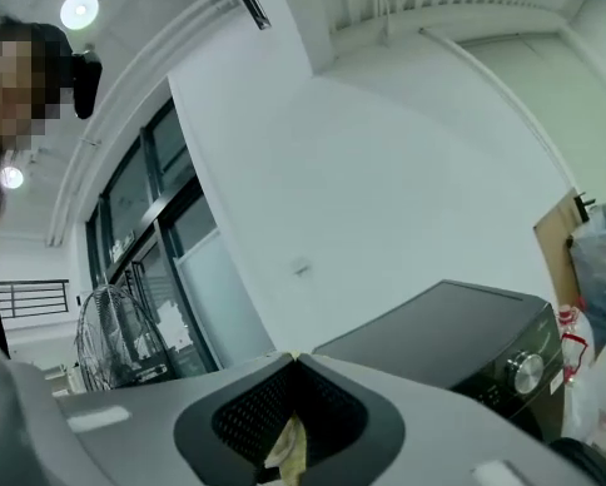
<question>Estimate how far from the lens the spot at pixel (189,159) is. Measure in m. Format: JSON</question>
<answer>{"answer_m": 1.9}</answer>
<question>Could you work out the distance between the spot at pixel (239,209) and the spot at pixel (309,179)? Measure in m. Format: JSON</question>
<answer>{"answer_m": 0.5}</answer>
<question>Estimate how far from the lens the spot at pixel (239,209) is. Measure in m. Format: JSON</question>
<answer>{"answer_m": 1.2}</answer>
